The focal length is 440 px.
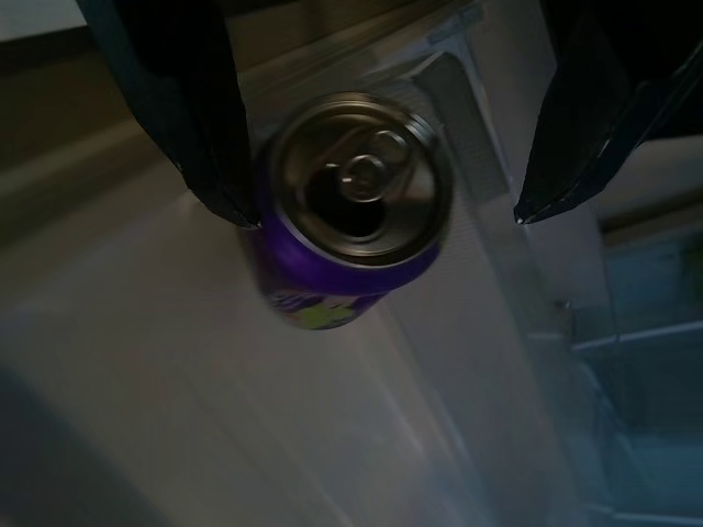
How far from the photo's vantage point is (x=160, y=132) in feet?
0.240

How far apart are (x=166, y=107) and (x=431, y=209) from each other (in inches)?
2.68

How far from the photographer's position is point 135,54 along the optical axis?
6.2 centimetres

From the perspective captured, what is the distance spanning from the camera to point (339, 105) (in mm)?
106

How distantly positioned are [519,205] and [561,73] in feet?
0.107

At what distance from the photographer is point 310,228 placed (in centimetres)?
10.5

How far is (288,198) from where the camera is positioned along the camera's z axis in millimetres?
103

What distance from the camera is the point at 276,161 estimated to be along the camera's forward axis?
0.333 feet

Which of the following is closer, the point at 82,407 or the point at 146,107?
the point at 146,107

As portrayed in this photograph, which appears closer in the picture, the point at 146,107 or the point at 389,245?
the point at 146,107

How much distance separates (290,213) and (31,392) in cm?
6.5

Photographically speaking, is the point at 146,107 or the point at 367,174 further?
the point at 367,174

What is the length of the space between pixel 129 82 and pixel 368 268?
0.209 feet

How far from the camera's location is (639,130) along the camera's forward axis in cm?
7.3

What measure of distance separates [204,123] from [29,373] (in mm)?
61

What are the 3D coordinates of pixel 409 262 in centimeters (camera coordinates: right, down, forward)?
(1.4, -0.2, 11.2)

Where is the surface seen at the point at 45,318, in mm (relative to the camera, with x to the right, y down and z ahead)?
(-63, 10, 87)

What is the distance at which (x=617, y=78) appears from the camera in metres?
0.068

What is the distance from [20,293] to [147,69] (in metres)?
0.053

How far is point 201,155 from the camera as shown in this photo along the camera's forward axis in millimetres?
77

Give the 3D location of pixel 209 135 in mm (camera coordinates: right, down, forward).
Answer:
(-25, -23, 75)
